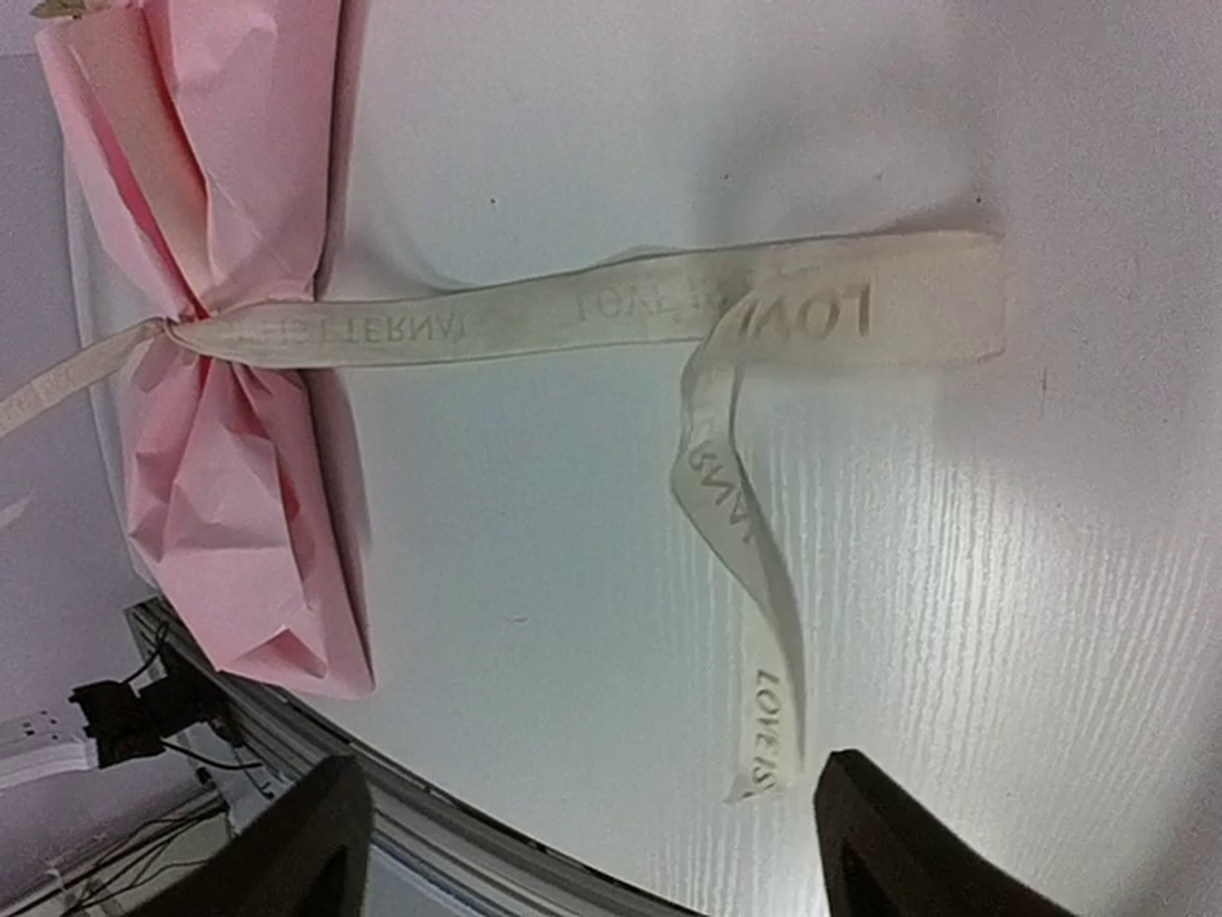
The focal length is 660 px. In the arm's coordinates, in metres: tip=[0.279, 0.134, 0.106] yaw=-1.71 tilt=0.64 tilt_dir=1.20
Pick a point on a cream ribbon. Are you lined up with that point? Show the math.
Cream ribbon: at (573, 316)
Spot straight below the gripper: (820, 538)
Gap right in the image ≈ -0.085 m
Gap up in the image ≈ 0.057 m
Image right, in the arm's axes = (cos(yaw), sin(yaw)) = (cos(-1.71), sin(-1.71)) = (-0.139, -0.990)
Image up, in the arm's axes = (-sin(yaw), cos(yaw)) = (0.990, -0.139)
Move = gap right * image right + gap up * image up = -0.085 * (-0.139, -0.990) + 0.057 * (0.990, -0.139) = (0.068, 0.076) m
Goal = tip + move = (0.279, 0.134) + (0.068, 0.076) = (0.347, 0.210) m
Distance to move = sqrt(0.068^2 + 0.076^2) = 0.102 m
Lined up (within 0.02 m)? 0.102 >= 0.02, so no
